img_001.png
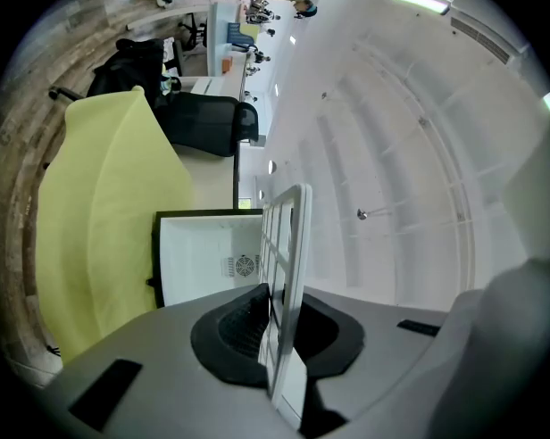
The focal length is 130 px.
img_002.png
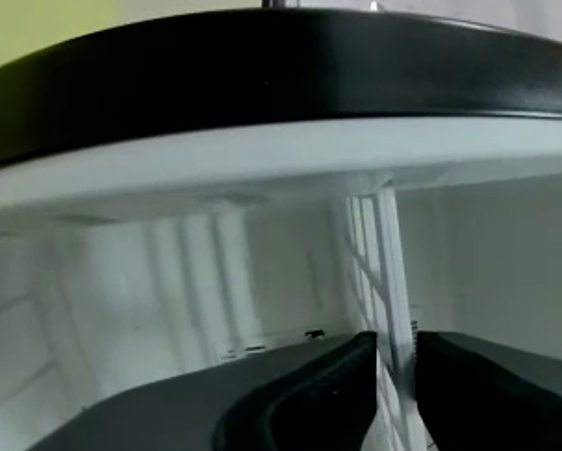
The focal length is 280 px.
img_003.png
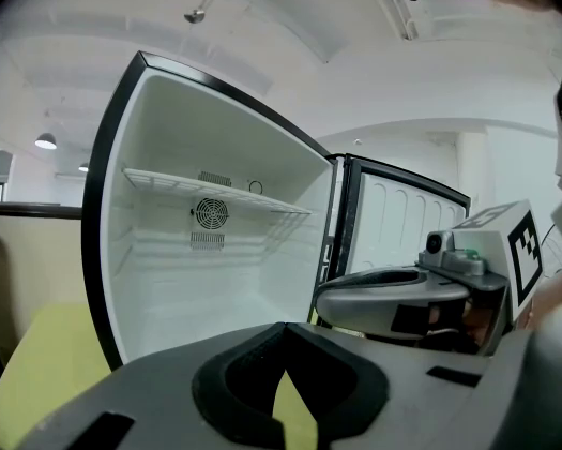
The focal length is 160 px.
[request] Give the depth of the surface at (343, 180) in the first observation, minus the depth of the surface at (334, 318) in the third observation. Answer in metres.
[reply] 2.64 m
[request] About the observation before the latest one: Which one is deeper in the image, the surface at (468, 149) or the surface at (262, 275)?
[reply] The surface at (262, 275)
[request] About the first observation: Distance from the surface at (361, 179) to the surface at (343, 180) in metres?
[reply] 0.44 m
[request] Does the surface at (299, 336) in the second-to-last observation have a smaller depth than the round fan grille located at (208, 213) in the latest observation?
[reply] Yes
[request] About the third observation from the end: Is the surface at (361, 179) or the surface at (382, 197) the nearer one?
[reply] The surface at (382, 197)
